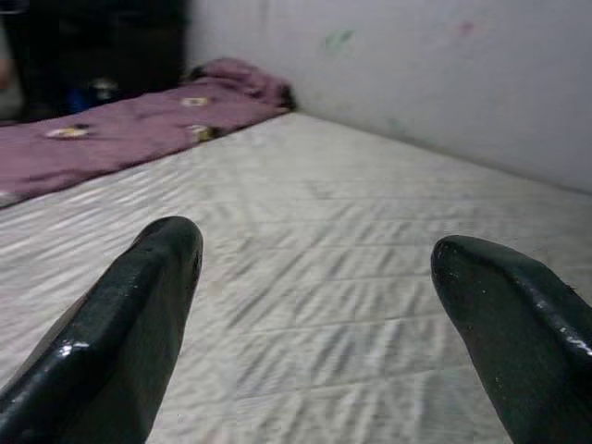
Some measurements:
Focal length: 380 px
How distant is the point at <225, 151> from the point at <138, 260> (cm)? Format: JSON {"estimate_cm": 103.6}
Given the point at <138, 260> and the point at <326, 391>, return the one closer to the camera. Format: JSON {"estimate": "point at <138, 260>"}
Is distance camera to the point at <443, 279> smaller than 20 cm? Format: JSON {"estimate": true}
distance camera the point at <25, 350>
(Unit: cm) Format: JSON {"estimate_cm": 46.8}
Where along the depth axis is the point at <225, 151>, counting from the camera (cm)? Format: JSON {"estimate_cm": 107.3}
